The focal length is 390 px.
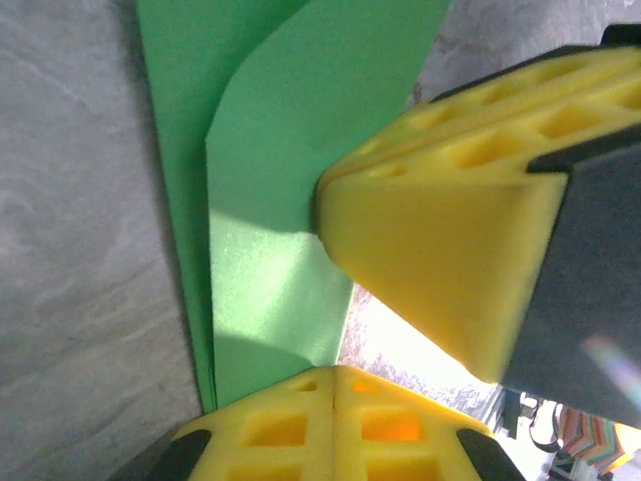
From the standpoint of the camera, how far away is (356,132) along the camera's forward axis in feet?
0.259

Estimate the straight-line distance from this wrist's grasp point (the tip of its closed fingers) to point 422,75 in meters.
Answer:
0.079

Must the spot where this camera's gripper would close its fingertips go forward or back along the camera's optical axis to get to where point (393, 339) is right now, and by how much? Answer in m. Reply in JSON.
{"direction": "forward", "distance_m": 0.026}

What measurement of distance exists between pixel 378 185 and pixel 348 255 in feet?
0.050

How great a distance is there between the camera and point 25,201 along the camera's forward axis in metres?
0.043

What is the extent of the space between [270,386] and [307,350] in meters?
0.011

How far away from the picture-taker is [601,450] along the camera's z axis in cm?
62.1

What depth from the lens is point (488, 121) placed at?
0.069 m

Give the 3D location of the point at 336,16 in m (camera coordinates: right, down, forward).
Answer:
(0.002, -0.038, 0.067)

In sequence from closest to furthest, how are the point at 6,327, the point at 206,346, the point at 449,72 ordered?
the point at 6,327 < the point at 206,346 < the point at 449,72

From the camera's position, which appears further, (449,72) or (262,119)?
(449,72)

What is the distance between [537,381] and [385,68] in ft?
0.211

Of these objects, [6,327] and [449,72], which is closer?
[6,327]

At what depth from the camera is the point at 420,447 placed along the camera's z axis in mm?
58

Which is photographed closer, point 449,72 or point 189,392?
point 189,392

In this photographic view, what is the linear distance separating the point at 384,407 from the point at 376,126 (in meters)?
0.056

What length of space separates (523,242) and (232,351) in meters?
0.050

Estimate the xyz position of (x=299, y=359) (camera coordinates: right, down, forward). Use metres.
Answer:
(-0.005, 0.025, 0.084)

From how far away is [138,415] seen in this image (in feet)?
0.199

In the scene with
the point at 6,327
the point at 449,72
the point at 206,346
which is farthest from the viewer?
the point at 449,72

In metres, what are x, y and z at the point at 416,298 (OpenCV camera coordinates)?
(0.015, 0.009, 0.064)

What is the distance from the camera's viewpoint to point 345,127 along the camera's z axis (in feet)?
0.250

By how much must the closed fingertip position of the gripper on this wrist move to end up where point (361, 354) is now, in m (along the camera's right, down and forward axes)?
(0.008, -0.004, 0.014)

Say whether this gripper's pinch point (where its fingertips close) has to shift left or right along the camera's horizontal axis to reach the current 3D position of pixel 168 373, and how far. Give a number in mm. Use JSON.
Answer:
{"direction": "left", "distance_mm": 26}

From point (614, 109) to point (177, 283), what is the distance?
0.225ft

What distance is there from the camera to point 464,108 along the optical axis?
8.0 cm

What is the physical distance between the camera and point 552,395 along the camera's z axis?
6.3cm
